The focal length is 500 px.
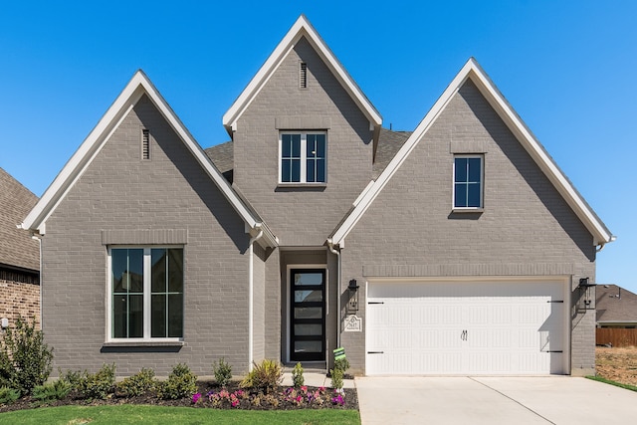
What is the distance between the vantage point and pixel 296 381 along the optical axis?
10.1m

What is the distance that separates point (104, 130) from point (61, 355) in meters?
5.33

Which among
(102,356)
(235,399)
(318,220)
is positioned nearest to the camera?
(235,399)

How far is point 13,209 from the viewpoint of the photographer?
17812 mm

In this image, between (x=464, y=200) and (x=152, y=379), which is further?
(x=464, y=200)

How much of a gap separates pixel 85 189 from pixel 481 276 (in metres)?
10.00

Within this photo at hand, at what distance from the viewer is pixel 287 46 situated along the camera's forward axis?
13.6m

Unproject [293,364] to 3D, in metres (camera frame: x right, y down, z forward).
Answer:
(-0.70, 4.23, 13.81)

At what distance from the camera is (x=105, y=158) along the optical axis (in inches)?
467

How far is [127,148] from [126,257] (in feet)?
8.48

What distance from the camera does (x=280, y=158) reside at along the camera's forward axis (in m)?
13.7

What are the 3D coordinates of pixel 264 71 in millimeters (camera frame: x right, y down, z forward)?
(-1483, -3864, 13609)

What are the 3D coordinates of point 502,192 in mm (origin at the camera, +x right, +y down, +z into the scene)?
(4738, -514, 12844)

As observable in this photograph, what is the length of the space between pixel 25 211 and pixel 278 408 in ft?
48.0

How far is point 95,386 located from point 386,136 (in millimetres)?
12531

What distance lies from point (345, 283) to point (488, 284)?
372 centimetres

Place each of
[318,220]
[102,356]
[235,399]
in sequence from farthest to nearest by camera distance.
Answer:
[318,220] > [102,356] > [235,399]

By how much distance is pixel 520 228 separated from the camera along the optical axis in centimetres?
1278

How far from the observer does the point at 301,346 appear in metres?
14.3

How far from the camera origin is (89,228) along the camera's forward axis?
11.8 metres

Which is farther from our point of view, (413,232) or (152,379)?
(413,232)

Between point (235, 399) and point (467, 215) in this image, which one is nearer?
point (235, 399)

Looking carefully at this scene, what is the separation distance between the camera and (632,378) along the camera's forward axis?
1343 cm
